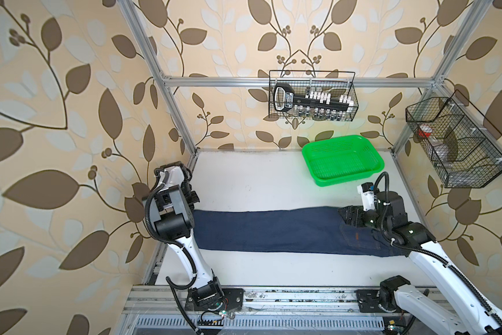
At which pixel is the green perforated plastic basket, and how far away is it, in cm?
(331, 161), 117.4 cm
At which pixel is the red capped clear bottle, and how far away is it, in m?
(425, 131), 0.823 m
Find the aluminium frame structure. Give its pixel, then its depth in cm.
(165, 83), 93.2 cm
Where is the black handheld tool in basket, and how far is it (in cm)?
(284, 99), 86.7 cm
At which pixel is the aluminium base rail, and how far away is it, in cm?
(153, 307), 74.1 cm
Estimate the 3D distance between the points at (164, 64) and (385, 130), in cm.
111.3
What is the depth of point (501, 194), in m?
0.661
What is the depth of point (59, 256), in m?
0.527
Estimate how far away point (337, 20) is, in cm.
77.0
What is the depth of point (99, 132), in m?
0.647
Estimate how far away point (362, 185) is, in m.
0.713
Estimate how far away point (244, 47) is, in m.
0.843
